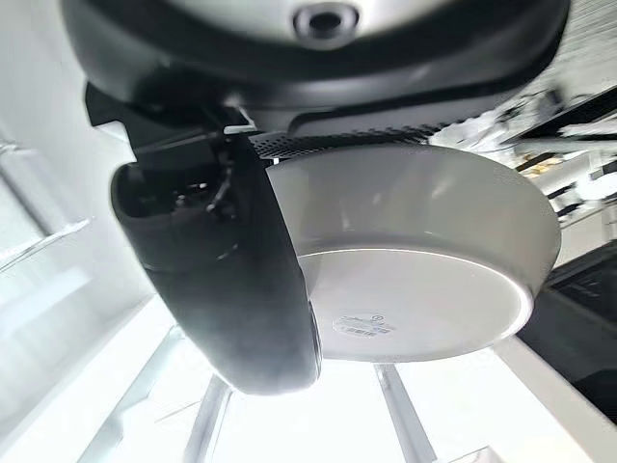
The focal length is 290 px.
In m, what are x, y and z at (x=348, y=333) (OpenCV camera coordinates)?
(0.032, 0.069, 0.218)

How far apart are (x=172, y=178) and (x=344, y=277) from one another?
0.325 feet

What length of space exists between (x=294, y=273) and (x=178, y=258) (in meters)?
0.029

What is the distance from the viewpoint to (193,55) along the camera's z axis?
4.3cm

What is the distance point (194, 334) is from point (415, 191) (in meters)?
0.089

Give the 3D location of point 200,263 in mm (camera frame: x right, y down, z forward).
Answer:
(-22, 5, 61)

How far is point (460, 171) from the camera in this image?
0.363ft

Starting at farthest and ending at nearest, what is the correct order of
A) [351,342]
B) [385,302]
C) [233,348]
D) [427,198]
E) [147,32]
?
[351,342] → [385,302] → [427,198] → [233,348] → [147,32]

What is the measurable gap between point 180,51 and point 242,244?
3.4cm

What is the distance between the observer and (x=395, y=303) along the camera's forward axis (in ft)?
0.557

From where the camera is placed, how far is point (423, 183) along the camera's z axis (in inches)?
4.32

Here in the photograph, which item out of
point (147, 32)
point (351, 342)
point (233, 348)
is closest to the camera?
point (147, 32)

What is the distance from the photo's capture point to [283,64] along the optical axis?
4.3cm

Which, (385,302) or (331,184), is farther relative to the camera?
(385,302)

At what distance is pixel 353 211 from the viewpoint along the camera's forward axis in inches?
4.38

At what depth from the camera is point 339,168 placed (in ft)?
0.370

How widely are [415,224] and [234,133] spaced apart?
0.077 meters

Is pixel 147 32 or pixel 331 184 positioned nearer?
pixel 147 32

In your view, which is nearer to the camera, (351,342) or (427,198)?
(427,198)

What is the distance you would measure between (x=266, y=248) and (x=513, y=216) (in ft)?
0.357

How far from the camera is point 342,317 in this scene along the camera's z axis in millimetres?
196

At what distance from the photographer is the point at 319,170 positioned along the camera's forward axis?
0.115m

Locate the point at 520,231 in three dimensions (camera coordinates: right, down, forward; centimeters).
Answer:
(9.0, -0.4, 12.2)
